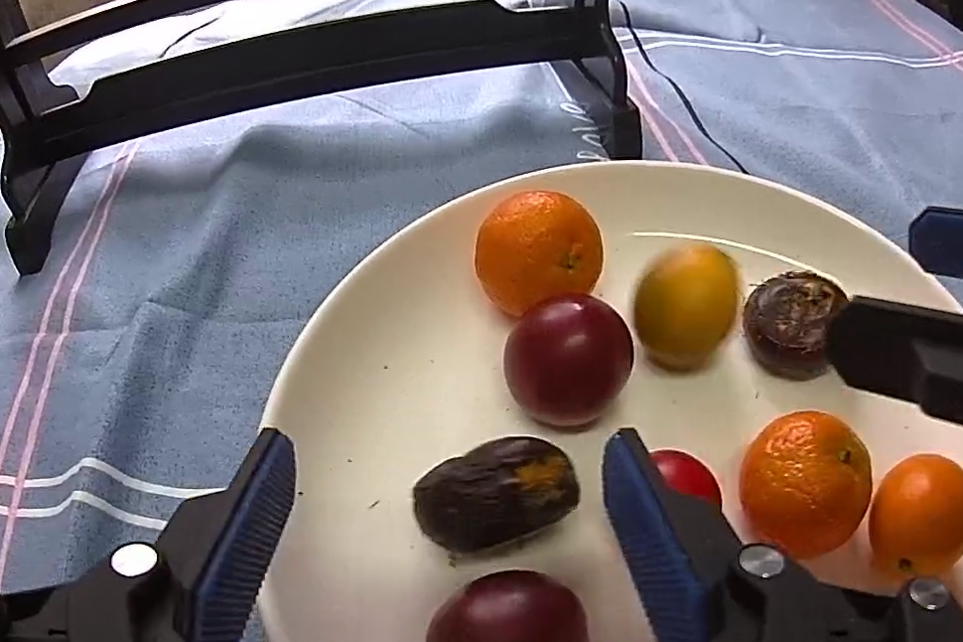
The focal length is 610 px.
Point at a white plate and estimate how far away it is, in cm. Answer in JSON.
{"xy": [357, 351], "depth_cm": 20.0}
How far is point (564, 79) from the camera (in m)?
0.362
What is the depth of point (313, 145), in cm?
32.8
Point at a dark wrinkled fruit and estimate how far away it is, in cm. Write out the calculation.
Location: (496, 505)
Endpoints: (418, 528), (572, 462)
Span in pixels = sqrt((572 - 418)^2 + (528 - 462)^2) = 168 px
Real span: about 4.4 cm
Distance from the camera = focal length * real span / span in pixels = 610 * 4.4 / 168 = 16.0 cm
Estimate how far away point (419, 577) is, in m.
0.161
